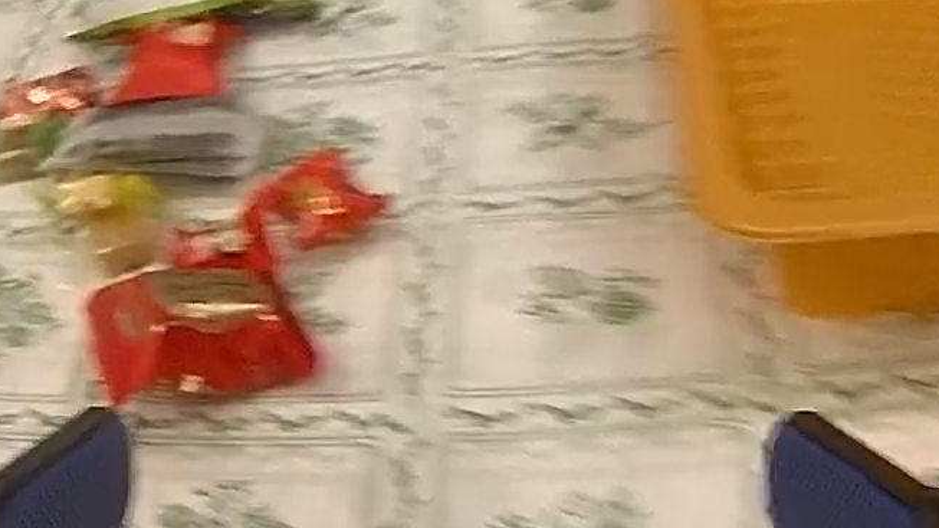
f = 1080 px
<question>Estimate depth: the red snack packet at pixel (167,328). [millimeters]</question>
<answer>The camera is 293 mm from the red snack packet at pixel (167,328).</answer>
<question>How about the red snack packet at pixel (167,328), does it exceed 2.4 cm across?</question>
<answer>Yes.</answer>
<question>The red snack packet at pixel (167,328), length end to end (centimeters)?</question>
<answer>6.2 cm, roughly.</answer>
